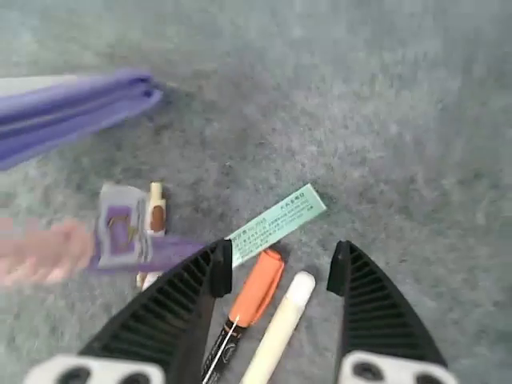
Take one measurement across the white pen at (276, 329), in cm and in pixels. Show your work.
Physical size ≈ 1.3 cm
Edges: (268, 325), (291, 336)
Size in pixels = √((291 − 268)² + (336 − 325)²) = 25 px
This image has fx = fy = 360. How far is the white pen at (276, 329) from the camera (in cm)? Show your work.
Distance from the camera = focal length × physical size / size in pixels = 360 × 1.3 / 25 = 18.7 cm
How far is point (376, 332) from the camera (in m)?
0.09
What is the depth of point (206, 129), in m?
0.22
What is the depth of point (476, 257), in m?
0.18
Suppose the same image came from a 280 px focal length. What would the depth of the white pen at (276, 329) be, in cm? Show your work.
Distance from the camera = focal length × physical size / size in pixels = 280 × 1.3 / 25 = 14.6 cm
